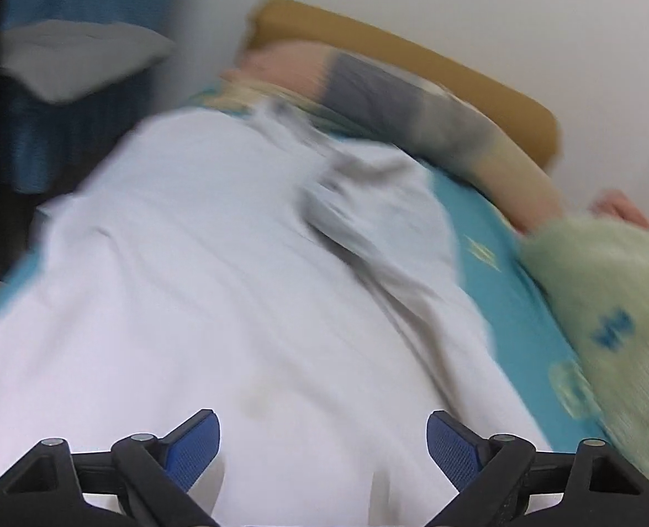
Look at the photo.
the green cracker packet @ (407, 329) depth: Green cracker packet not found
the bed @ (503, 276) z-depth: 19.0 inches
pillow pixel: (409, 105)
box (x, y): Not in the image
